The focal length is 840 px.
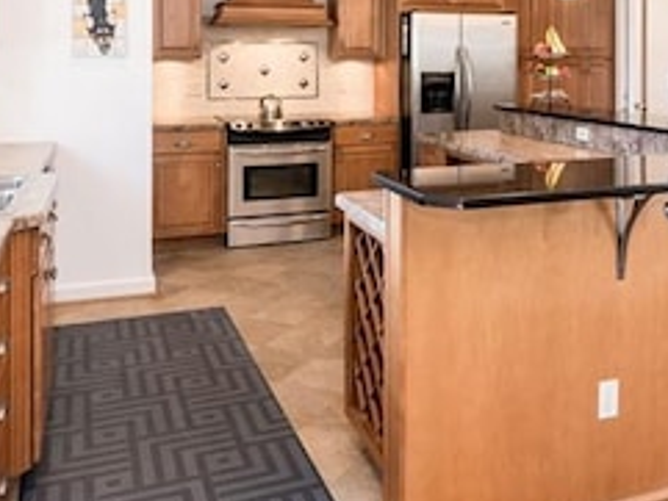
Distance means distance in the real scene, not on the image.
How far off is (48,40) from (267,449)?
9.20 ft

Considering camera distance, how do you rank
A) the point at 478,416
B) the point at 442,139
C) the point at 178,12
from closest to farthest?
the point at 478,416, the point at 442,139, the point at 178,12

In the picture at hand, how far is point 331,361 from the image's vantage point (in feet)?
13.3

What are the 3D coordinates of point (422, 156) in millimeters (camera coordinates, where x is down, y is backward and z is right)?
(-726, -6272, 692)

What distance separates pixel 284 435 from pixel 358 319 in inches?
21.8

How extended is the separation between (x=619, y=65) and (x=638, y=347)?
549cm

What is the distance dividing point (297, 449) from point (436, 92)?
4.06 meters

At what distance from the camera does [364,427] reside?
3.08 meters

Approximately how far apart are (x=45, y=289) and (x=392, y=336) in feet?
4.72

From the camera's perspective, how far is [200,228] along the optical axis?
6.52 metres

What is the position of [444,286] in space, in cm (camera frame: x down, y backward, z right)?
(9, -235, 32)

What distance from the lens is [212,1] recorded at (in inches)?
263

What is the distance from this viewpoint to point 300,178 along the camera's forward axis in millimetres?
6505

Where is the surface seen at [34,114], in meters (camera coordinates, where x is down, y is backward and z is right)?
(-0.78, -4.85, -1.62)

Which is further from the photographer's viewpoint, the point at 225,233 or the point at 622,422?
the point at 225,233

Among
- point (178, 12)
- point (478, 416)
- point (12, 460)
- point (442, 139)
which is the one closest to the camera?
point (478, 416)

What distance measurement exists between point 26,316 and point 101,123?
88.7 inches

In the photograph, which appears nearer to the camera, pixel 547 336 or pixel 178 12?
pixel 547 336

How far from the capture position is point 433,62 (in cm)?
653

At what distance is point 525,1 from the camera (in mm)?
6992

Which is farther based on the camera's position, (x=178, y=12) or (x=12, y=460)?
(x=178, y=12)

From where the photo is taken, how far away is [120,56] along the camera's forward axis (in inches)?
192

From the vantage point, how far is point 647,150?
3572 millimetres
